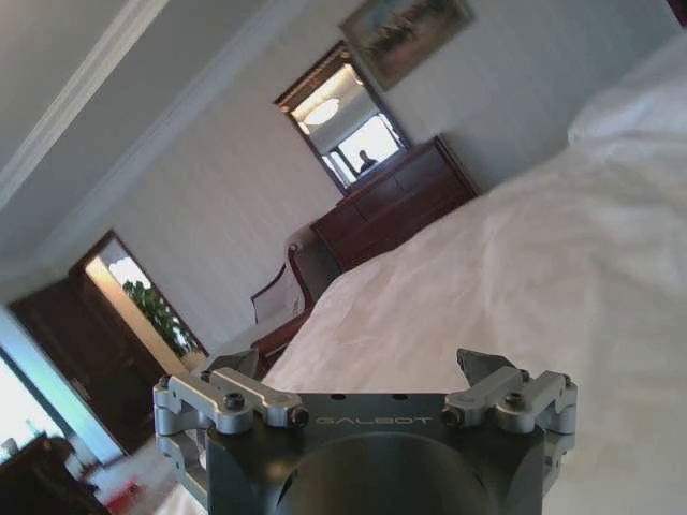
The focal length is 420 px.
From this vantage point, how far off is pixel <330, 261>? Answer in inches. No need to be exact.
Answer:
Its depth is about 138 inches.
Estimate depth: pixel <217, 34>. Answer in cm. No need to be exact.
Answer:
It's 314 centimeters away.
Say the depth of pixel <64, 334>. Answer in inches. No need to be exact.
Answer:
It's about 171 inches away.
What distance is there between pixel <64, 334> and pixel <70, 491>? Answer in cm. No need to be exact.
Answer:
Roughly 212 centimeters.
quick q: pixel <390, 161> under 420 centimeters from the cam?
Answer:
yes
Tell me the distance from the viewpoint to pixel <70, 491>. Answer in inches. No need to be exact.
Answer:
106 inches.
